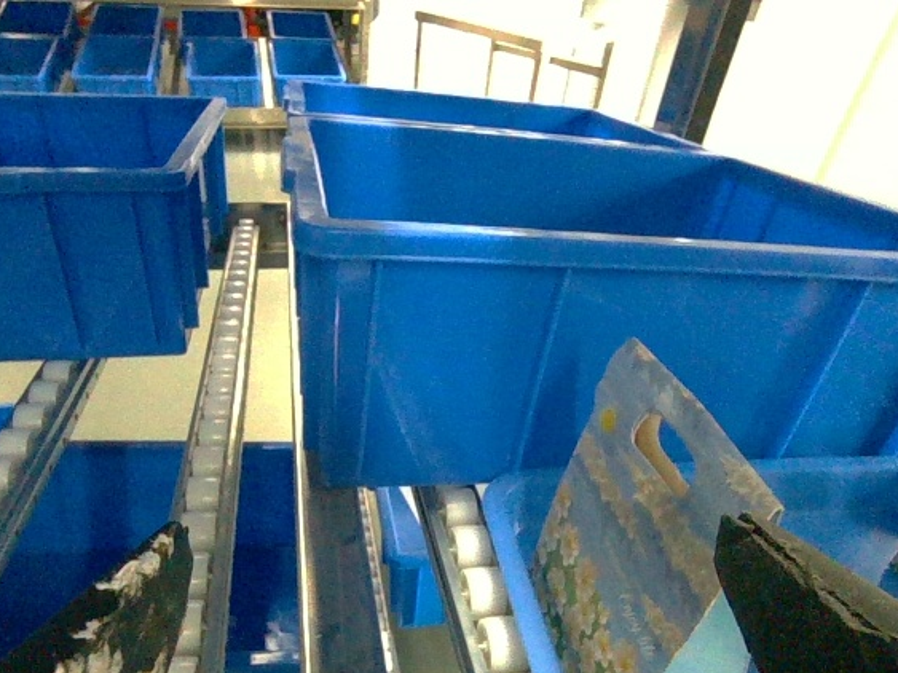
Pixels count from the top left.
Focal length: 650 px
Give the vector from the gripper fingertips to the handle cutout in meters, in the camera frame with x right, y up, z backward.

(0.091, 0.008, -0.168)

